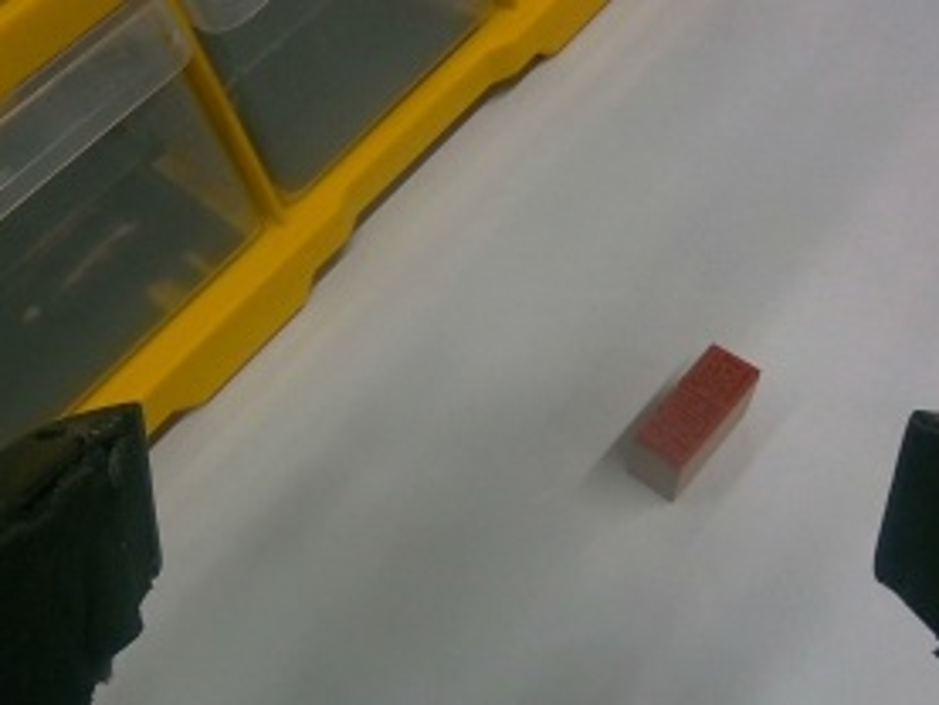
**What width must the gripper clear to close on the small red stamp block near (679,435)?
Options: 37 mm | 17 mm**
17 mm

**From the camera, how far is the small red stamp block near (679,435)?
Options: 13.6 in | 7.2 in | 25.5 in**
7.2 in

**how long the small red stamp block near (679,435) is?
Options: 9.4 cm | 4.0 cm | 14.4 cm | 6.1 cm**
4.0 cm

